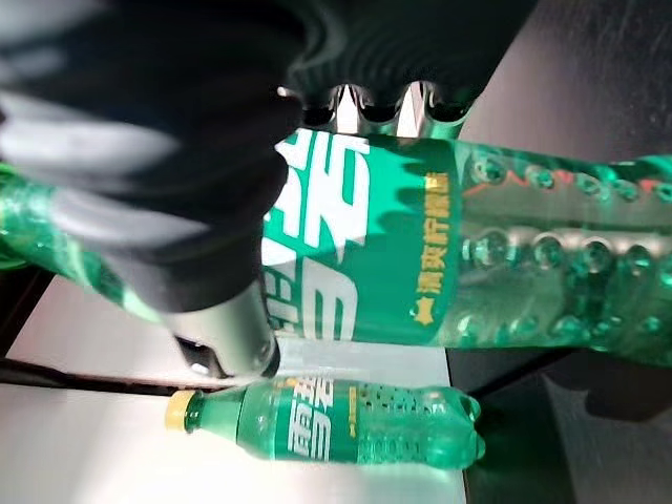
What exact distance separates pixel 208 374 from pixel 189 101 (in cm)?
7.0

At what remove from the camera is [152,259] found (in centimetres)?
5.7

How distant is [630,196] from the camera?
93 millimetres

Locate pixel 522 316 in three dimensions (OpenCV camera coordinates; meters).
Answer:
(0.058, 0.014, 0.096)

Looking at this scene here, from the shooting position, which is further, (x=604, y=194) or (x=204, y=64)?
(x=604, y=194)

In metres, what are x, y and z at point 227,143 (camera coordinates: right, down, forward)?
(-0.014, -0.018, 0.049)

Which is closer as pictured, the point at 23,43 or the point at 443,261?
the point at 23,43

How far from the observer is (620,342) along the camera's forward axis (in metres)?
0.103

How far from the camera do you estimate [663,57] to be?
0.133 meters

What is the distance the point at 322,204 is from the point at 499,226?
48 mm

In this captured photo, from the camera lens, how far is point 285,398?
0.240 meters

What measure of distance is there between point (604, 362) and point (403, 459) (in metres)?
0.144

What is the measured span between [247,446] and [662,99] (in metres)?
0.289

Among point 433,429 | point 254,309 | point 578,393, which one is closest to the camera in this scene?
point 254,309

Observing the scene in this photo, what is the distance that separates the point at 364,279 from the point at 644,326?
3.35 inches

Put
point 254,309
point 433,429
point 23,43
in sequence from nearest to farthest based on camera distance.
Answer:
1. point 23,43
2. point 254,309
3. point 433,429

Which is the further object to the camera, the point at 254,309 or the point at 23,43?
the point at 254,309

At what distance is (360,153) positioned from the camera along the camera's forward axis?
0.303 ft

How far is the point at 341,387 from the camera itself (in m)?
0.253

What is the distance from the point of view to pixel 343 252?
3.48 inches

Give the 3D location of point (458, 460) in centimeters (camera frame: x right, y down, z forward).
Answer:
(9.7, 13.4, 23.3)

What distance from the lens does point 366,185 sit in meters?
0.090
